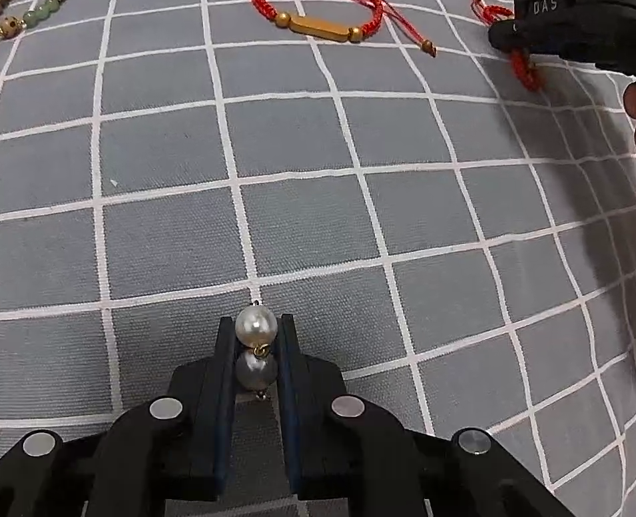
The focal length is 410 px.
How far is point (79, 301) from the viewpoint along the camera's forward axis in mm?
116

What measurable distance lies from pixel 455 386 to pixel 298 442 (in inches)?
3.51

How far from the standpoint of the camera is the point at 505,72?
210mm

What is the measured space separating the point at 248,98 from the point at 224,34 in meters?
0.04

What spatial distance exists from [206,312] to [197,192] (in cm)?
4.3

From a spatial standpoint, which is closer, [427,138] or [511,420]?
[511,420]

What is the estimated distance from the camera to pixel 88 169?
13.0 cm

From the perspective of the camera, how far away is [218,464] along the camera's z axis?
64 mm

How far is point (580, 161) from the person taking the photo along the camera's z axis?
0.20 m

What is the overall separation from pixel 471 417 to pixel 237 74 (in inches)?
6.55

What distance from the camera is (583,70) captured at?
0.777 ft

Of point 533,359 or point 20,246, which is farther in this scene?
point 533,359

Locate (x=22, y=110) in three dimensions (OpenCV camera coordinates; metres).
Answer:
(-0.122, -0.062, 0.131)

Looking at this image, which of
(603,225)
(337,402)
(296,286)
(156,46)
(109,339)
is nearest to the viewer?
(337,402)

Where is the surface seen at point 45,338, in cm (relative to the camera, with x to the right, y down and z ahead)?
(-8.6, 2.7, 10.9)

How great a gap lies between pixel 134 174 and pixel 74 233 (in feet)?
0.10

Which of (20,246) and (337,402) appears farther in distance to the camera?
(20,246)

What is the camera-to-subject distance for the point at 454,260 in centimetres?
15.7

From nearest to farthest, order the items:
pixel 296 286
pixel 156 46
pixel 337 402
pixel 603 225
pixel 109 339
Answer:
1. pixel 337 402
2. pixel 109 339
3. pixel 296 286
4. pixel 156 46
5. pixel 603 225

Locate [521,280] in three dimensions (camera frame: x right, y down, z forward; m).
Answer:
(0.090, 0.011, 0.164)

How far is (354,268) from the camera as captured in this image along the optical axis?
5.67 inches

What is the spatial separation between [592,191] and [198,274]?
21.6 centimetres

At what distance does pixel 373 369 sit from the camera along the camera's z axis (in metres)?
0.13
